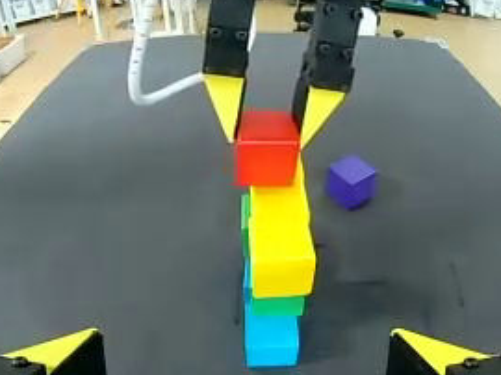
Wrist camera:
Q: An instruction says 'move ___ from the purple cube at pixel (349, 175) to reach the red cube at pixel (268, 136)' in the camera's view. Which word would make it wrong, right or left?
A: right
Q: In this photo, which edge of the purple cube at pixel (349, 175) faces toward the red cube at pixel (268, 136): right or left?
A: left
